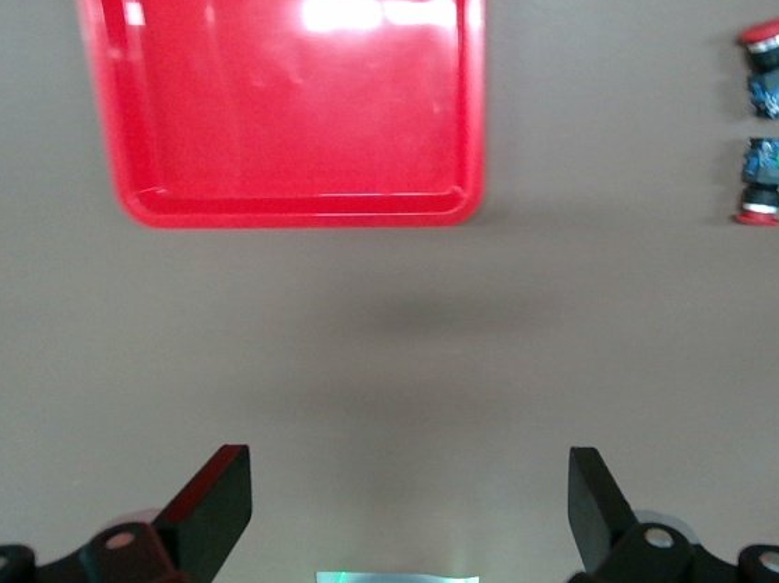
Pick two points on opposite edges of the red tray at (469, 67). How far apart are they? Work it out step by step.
Real size ≈ 33.3 cm
Opposite edges: (92, 71), (485, 71)
Apparent size = 485 - 92 = 393 px
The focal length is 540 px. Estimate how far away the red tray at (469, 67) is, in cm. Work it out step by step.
Depth = focal length × real size / apparent size = 540 × 33.3 / 393 = 45.8 cm
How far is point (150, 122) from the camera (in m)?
0.495
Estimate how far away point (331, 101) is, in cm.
48.9
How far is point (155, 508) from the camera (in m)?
0.616
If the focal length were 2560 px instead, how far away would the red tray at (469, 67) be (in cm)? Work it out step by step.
Depth = focal length × real size / apparent size = 2560 × 33.3 / 393 = 216.9 cm
